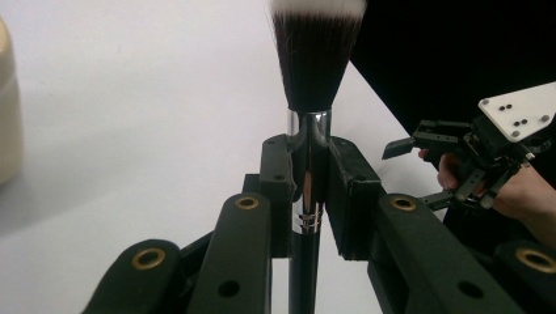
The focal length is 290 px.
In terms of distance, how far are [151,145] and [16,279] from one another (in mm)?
118

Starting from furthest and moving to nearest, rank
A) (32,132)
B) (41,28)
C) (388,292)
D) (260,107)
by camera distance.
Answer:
(260,107) → (41,28) → (32,132) → (388,292)

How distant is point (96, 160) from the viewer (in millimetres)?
207

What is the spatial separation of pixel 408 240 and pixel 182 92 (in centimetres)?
26.7

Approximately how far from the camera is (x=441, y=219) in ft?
1.514

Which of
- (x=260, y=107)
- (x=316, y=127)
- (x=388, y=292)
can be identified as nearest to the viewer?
(x=388, y=292)

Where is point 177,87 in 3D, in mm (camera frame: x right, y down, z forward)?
(-100, -70, 283)

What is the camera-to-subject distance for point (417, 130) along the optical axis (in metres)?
0.353

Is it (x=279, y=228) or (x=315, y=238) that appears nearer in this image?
(x=279, y=228)

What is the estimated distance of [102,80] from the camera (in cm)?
24.0

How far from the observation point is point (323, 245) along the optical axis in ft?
0.962

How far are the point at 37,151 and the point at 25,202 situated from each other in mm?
36

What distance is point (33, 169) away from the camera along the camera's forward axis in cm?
18.2

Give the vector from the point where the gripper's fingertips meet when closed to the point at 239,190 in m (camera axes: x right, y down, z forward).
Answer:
(-0.046, 0.029, 0.154)

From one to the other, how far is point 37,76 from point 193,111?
11.9 cm

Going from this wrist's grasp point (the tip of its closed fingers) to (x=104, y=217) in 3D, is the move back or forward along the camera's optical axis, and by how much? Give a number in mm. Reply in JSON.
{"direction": "forward", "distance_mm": 81}

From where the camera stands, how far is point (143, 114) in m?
0.247

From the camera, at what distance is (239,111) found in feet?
1.034

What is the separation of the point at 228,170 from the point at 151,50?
0.146 metres

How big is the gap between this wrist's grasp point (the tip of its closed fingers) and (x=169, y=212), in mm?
149

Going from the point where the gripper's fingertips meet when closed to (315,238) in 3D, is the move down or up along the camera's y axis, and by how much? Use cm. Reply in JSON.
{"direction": "down", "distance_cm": 2.9}

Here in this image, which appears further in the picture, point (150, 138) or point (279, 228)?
point (150, 138)

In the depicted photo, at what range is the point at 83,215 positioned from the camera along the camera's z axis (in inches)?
7.33

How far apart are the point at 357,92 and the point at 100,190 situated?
0.420 m

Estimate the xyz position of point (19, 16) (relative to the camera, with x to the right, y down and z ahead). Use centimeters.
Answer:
(-20.6, -11.2, 22.5)

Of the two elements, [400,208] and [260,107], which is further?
[260,107]

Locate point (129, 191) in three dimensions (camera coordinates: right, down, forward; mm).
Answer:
(-110, 26, 209)
